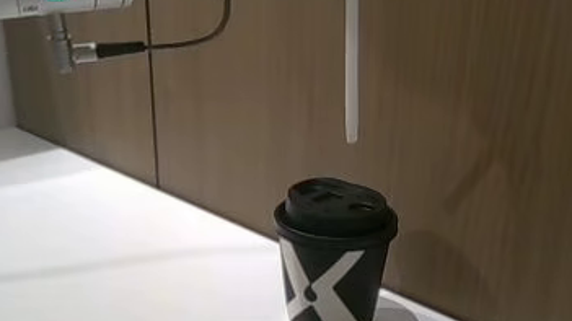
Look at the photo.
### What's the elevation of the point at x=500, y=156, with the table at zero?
5.6 inches

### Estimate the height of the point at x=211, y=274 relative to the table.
0.0 inches

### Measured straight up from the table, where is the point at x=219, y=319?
0.0 inches

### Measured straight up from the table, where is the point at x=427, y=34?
8.6 inches

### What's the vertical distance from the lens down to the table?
10.5 inches

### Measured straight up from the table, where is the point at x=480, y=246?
2.7 inches

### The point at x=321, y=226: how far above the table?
3.9 inches

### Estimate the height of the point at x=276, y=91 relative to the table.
5.9 inches

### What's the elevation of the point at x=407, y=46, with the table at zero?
8.1 inches

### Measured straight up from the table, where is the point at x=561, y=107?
7.3 inches

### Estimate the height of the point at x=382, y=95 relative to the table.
6.5 inches

